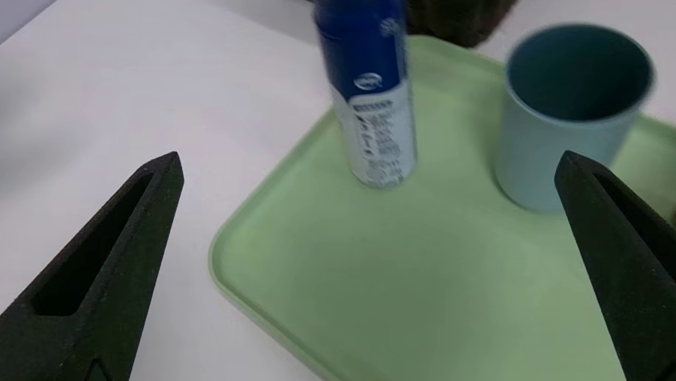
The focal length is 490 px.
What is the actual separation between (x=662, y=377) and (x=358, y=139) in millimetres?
242

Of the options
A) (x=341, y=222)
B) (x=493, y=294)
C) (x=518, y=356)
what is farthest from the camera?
(x=341, y=222)

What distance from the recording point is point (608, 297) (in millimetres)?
95

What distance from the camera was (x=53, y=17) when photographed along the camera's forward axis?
1.845 ft

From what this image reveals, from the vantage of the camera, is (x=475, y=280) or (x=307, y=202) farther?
(x=307, y=202)

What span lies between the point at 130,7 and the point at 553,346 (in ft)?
1.76

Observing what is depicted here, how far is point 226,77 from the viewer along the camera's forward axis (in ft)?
1.49

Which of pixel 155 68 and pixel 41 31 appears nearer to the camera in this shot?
pixel 155 68

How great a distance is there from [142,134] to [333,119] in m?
0.18

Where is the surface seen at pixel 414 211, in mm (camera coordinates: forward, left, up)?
(345, -54, -15)

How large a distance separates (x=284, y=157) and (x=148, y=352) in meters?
0.17

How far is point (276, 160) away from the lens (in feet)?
1.29

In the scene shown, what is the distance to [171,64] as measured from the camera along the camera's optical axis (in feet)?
1.57

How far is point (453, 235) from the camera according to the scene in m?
0.33

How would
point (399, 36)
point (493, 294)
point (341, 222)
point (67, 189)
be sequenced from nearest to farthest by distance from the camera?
1. point (399, 36)
2. point (493, 294)
3. point (341, 222)
4. point (67, 189)

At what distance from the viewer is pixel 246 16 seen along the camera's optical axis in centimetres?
49.5

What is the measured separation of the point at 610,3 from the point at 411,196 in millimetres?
251

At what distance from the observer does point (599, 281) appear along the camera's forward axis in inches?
3.89

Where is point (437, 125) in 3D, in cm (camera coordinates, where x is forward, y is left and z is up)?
(38.0, -7.7, 5.0)

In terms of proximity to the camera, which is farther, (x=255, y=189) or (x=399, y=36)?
(x=255, y=189)

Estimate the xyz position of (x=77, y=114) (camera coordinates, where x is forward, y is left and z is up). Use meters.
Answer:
(0.466, 0.255, 0.074)

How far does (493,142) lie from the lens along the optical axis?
0.36m

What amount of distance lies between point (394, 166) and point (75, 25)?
0.44 m
